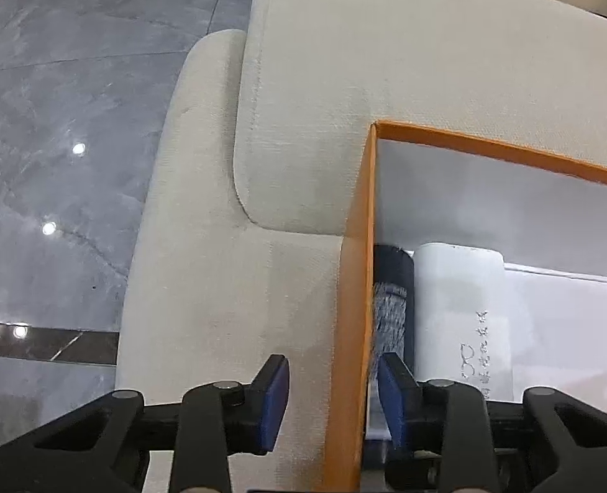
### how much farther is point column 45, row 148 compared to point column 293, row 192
That's about 59 cm.

